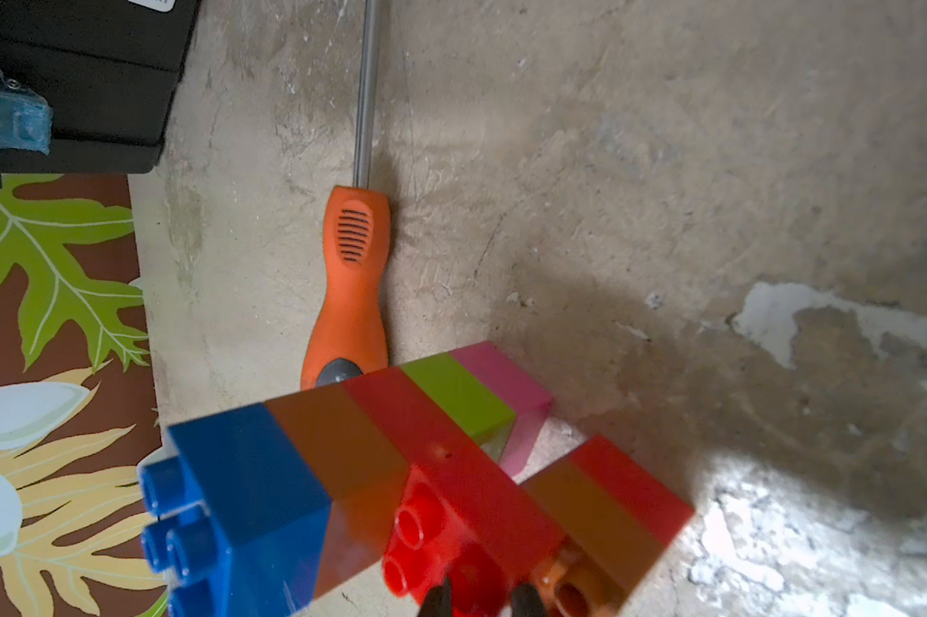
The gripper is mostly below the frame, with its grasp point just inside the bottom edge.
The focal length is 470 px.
Prompt: How far apart are the fingertips and the screwdriver? Report lengths in meters. Number only.
Response: 0.110

